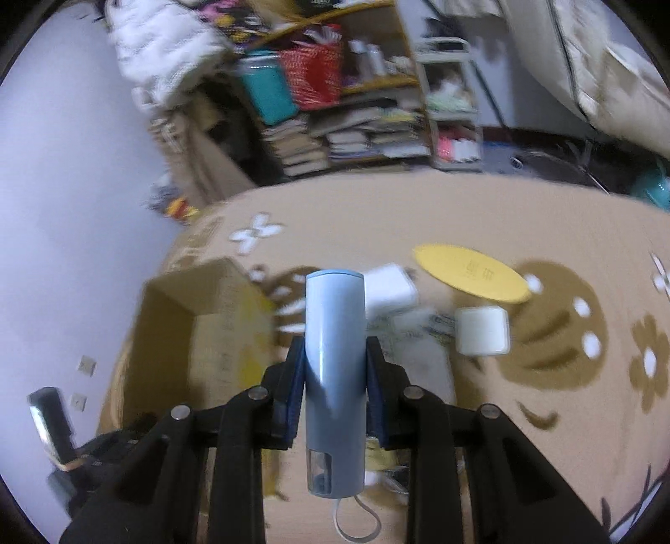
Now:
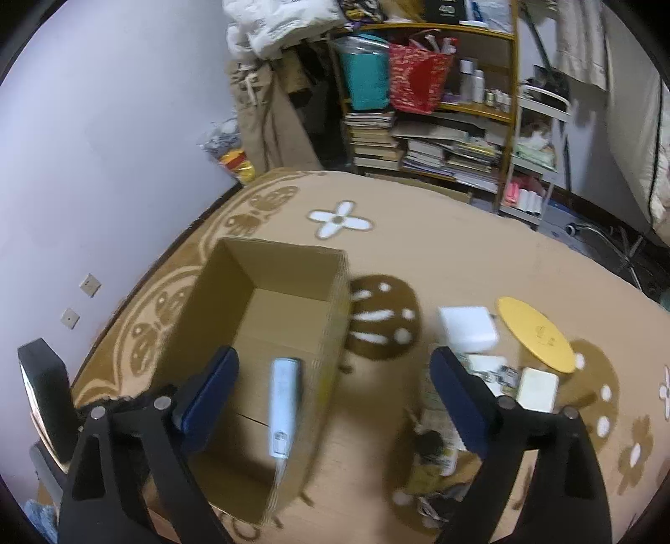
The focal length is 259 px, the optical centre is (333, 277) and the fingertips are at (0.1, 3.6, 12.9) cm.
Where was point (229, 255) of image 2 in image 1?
[162, 294]
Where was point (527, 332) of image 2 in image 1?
[456, 273]
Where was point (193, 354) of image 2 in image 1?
[152, 386]
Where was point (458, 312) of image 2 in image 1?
[369, 278]
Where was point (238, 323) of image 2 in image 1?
[187, 350]
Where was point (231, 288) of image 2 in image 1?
[173, 322]
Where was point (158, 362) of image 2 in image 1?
[124, 399]
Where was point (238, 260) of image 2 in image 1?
[171, 296]
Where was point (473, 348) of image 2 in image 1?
[393, 308]
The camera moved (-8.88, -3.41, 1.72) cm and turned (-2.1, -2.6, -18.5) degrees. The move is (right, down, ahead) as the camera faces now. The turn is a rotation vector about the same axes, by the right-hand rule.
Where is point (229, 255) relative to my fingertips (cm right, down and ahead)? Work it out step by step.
Same point in image 1: (162, 294)
Lens distortion: too large to triangulate
Depth by eye: about 27.7 cm
Right of the camera: about -11.8 cm
Down from the camera: about -2.5 cm
From the fingertips = (right, down, depth) - fingertips = (-11.8, -2.5, 27.7) - (0.1, 3.6, 12.9) = (-11.9, -6.1, 14.8) cm
Between the fingers? no
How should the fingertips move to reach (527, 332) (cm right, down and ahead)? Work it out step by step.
Same point in image 1: (456, 273)
Lens distortion: too large to triangulate
Depth by eye: about 24.1 cm
Right of the camera: about 23.3 cm
Down from the camera: about 6.6 cm
From the fingertips = (right, down, depth) - fingertips = (23.3, 6.6, 24.1) - (0.1, 3.6, 12.9) = (23.2, 3.0, 11.2) cm
Between the fingers? no
